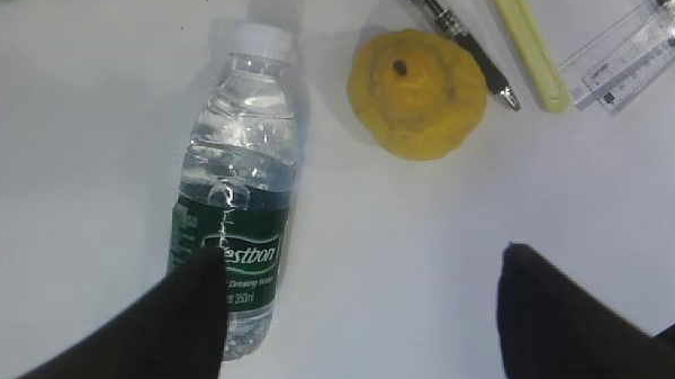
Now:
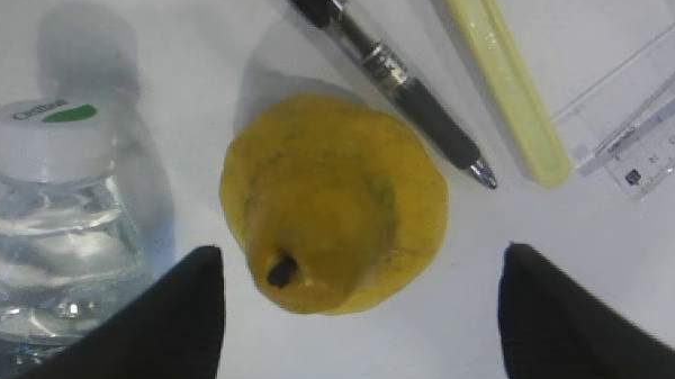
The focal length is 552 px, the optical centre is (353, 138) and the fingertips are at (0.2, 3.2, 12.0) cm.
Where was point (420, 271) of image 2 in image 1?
[469, 126]
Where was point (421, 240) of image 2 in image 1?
[471, 99]
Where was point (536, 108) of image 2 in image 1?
[545, 55]
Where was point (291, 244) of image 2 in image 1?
[404, 59]
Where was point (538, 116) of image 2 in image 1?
[546, 61]
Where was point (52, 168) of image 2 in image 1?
[268, 46]
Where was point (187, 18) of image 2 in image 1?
out of view
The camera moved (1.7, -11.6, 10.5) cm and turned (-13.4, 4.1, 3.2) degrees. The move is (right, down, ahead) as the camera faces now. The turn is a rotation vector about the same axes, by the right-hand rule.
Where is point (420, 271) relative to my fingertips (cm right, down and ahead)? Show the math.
Same point in image 1: (469, 126)
Lens distortion: small
Corrected for the turn = (469, 126) rotated by (13.4, -4.1, -3.2) degrees = (427, -11)
Disparity in y = -11 - 271 = -282 px
Pixels from centre = -11 - 138 = -149 px
Depth = (focal length * move down - pixels from centre * move ahead) / disparity = (552 * (-11.6) - (-149) * 10.5) / (-282) = (-6403.2 - (-1564.5)) / (-282) = -4838.7 / (-282) = 17.2 cm
Right of the camera = (x - centre x) * depth / focal length = (420 - 353) * 17.2 / 552 = 2.1 cm
Down from the camera = (y - centre y) * depth / focal length = (271 - 138) * 17.2 / 552 = 4.1 cm
From the fingertips = (right, down, depth) - fingertips = (2.1, 4.1, 17.2) - (0.2, 3.2, 12.0) = (1.9, 0.9, 5.2) cm
Between the fingers? no
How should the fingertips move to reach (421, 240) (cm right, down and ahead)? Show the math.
Same point in image 1: (471, 99)
Lens distortion: small
Corrected for the turn = (471, 99) rotated by (13.4, -4.1, -3.2) degrees = (428, -40)
Disparity in y = -40 - 240 = -280 px
Pixels from centre = -40 - 138 = -178 px
Depth = (focal length * move down - pixels from centre * move ahead) / disparity = (552 * (-11.6) - (-178) * 10.5) / (-280) = (-6403.2 - (-1869)) / (-280) = -4534.2 / (-280) = 16.2 cm
Right of the camera = (x - centre x) * depth / focal length = (421 - 353) * 16.2 / 552 = 2.0 cm
Down from the camera = (y - centre y) * depth / focal length = (240 - 138) * 16.2 / 552 = 3.0 cm
From the fingertips = (right, down, depth) - fingertips = (2.0, 3.0, 16.2) - (0.2, 3.2, 12.0) = (1.8, -0.2, 4.2) cm
Between the fingers? no
